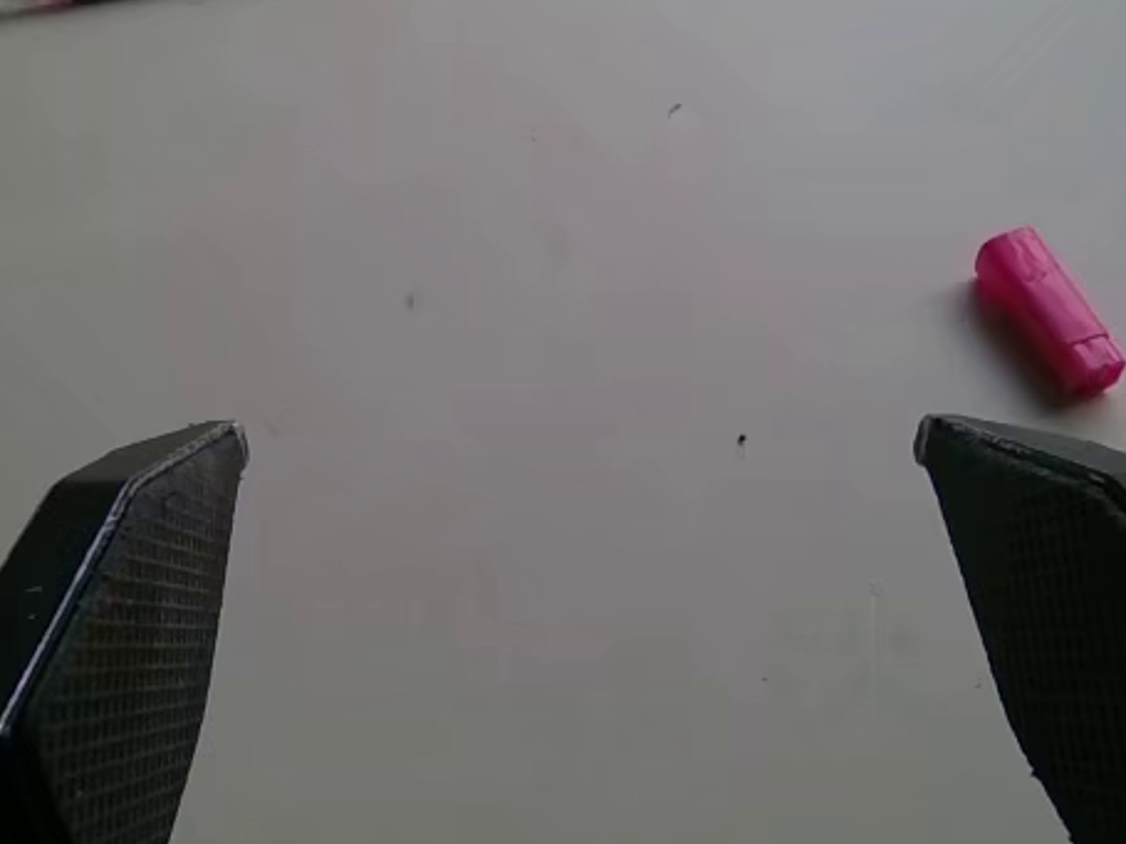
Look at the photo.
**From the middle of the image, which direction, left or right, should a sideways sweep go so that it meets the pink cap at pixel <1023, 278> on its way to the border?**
right

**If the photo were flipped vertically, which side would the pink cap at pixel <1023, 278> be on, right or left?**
right

